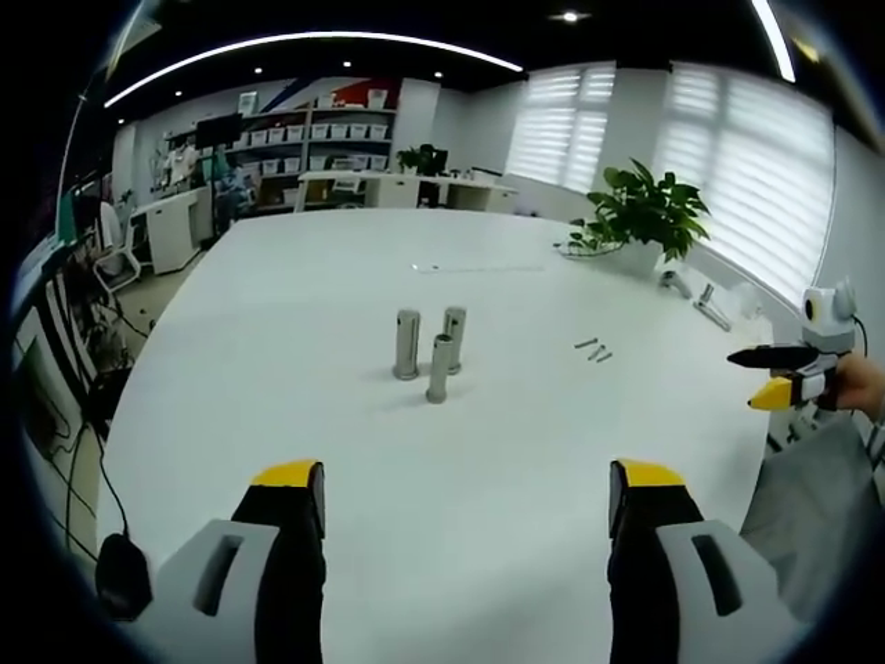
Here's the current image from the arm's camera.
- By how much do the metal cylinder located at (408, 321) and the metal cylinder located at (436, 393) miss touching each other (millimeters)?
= 25
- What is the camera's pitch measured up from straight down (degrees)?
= 57
